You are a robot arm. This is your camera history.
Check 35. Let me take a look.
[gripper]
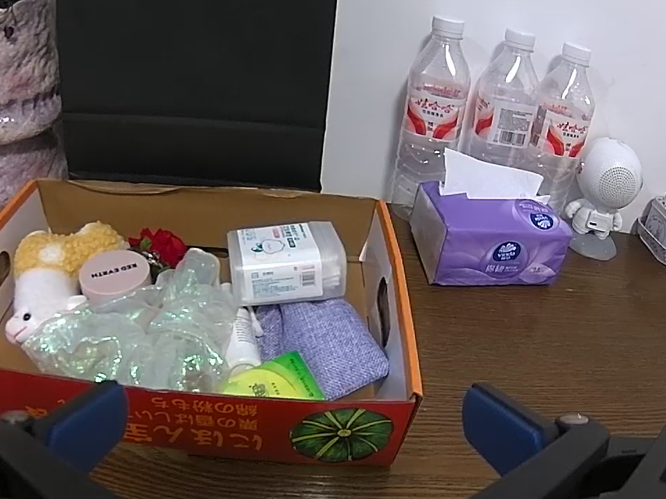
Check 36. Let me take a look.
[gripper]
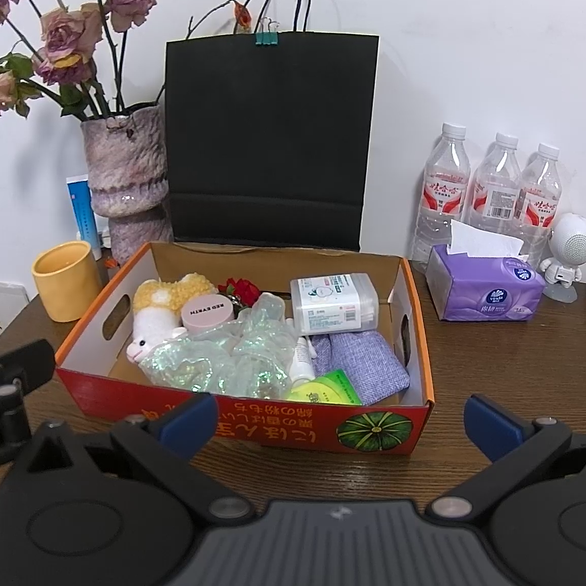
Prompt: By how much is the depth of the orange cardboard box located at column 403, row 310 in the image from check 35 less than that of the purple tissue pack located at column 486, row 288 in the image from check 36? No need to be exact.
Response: 0.11 m

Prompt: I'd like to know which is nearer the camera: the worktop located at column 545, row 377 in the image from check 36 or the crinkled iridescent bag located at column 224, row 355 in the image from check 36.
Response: The crinkled iridescent bag

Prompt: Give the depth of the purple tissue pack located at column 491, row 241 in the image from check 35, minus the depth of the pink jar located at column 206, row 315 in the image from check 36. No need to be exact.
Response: 0.07 m

